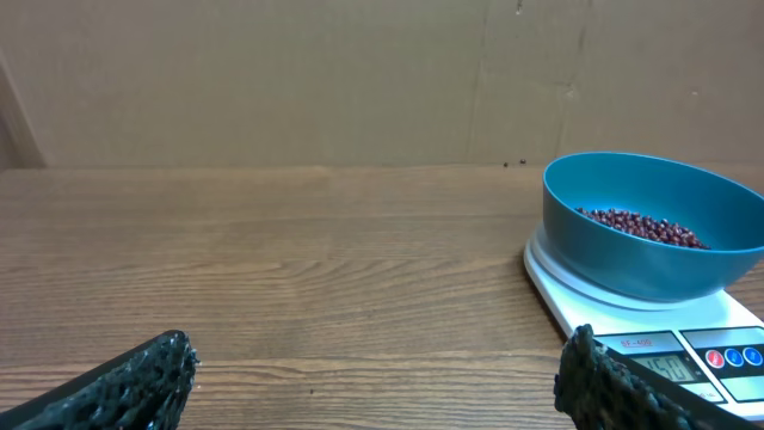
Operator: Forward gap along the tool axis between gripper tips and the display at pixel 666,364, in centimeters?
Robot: Roughly 12.4 cm.
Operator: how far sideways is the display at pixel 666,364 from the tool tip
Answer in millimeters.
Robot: Maybe 198 mm right.
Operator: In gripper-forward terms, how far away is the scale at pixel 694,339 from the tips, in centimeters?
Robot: About 14.4 cm along the axis.
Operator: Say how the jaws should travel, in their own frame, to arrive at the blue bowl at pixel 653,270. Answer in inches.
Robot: Move the gripper 7.6 in right, 3.2 in down and 6.2 in forward.
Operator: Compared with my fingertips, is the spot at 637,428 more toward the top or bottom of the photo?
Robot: The spot at 637,428 is closer to the bottom edge than the fingertips.
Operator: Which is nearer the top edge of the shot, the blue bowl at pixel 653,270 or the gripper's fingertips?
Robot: The blue bowl at pixel 653,270 is closer to the top edge than the gripper's fingertips.
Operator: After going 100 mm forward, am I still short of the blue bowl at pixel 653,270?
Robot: yes
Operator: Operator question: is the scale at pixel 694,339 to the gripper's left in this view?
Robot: no
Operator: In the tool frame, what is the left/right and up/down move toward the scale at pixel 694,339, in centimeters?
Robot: To line the gripper up with the scale at pixel 694,339 in its own frame, it should move 23.0 cm right and 13.4 cm down.
